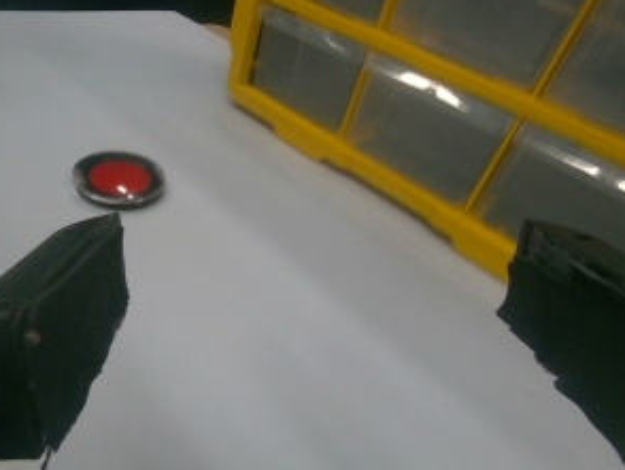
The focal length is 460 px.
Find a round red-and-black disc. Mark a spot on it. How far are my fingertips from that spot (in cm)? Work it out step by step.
Where the fingertips would meet: pixel (305, 240), depth ≈ 11.2 cm
Round red-and-black disc: pixel (117, 177), depth ≈ 31.7 cm
Forward = object depth - fingertip depth = 31.7 - 11.2 = 20.5 cm
Right of the fingertips ≈ -11.2 cm
Down from the fingertips ≈ -3.1 cm
Total distance = √(forward² + right² + down²) = √(20.5² + (-11.2)² + (-3.1)²) = 23.6 cm
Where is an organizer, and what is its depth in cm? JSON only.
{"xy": [500, 84], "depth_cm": 30.8}
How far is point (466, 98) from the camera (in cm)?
32.1
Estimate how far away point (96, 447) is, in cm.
18.2
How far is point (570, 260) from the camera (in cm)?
7.8
